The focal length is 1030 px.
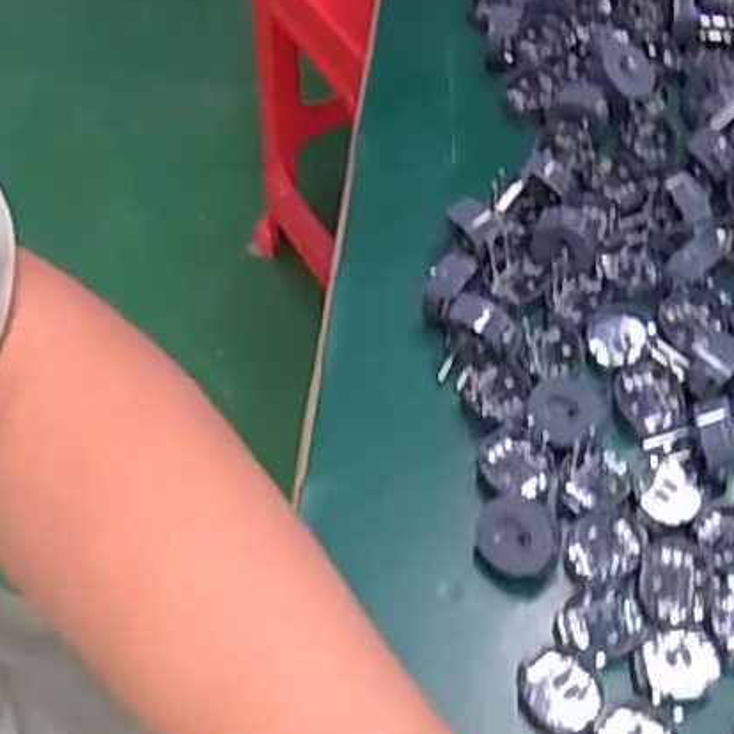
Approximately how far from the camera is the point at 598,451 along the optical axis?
1.236 ft

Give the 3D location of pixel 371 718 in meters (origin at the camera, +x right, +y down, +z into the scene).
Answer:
(0.002, 0.099, 0.291)

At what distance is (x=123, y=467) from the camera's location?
33.9cm

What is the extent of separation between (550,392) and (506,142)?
0.474 ft

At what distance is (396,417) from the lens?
40.7 cm

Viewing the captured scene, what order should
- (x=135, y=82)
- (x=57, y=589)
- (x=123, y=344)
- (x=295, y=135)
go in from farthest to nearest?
(x=135, y=82) > (x=295, y=135) > (x=123, y=344) > (x=57, y=589)

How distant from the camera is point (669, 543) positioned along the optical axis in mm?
356

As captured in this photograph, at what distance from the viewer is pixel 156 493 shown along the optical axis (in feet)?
1.10

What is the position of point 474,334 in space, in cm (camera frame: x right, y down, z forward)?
(4.2, -1.3, 40.4)

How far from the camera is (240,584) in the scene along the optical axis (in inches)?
12.43

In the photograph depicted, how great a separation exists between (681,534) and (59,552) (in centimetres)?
20.7

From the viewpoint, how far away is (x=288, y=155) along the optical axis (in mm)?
1272

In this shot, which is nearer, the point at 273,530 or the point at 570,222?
the point at 273,530

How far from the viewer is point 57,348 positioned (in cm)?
36.4

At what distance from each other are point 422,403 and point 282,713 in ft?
0.49

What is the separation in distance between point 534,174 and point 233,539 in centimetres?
20.4

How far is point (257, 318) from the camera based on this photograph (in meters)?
1.49

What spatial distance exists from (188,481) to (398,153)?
0.23 m

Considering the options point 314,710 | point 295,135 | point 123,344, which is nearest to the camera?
point 314,710

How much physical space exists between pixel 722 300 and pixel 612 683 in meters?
0.16

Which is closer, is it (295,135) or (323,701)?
(323,701)

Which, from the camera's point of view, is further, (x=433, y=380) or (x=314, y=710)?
(x=433, y=380)

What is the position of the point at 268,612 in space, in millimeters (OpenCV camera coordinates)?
(-29, 73, 310)
